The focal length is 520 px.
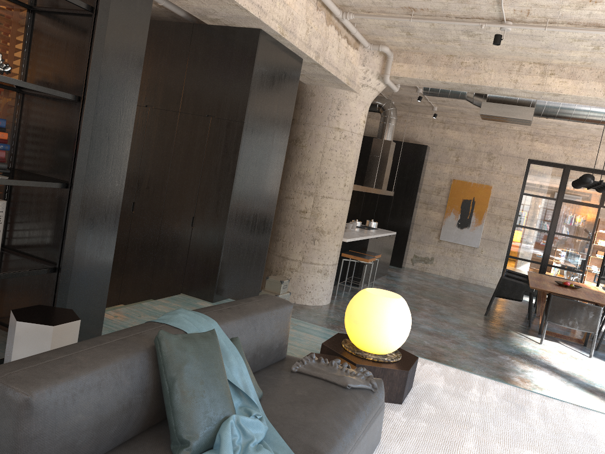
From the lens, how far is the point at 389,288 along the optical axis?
9.83 metres

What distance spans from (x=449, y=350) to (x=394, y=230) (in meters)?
6.50

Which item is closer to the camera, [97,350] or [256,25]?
[97,350]

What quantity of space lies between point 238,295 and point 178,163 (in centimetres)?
148

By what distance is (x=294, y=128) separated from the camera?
7420 millimetres

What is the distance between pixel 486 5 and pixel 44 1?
3751 mm

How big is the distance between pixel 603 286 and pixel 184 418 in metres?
11.9

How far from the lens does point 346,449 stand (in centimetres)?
213

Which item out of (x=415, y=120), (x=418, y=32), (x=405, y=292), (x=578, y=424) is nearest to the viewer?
(x=578, y=424)

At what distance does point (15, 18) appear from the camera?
3186 mm

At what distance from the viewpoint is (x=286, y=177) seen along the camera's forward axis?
24.5 feet

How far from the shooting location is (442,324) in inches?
307

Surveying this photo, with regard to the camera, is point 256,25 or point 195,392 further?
point 256,25

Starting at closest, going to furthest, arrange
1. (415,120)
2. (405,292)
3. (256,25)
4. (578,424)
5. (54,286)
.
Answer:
(54,286)
(578,424)
(256,25)
(405,292)
(415,120)

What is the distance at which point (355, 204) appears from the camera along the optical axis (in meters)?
13.2

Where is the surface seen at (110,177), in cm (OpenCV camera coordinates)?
(-122, -31, 334)

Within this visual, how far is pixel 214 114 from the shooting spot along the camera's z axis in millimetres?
4924

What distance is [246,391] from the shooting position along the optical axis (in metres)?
2.06

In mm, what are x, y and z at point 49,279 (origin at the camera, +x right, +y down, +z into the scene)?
(-1578, 327, 3273)

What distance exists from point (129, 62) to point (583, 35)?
14.3 ft

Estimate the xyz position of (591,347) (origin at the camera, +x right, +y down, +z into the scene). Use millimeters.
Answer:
(4137, 1728, 7495)

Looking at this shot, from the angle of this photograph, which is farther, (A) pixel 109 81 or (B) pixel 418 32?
(B) pixel 418 32

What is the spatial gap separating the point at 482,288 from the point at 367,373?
10072 mm
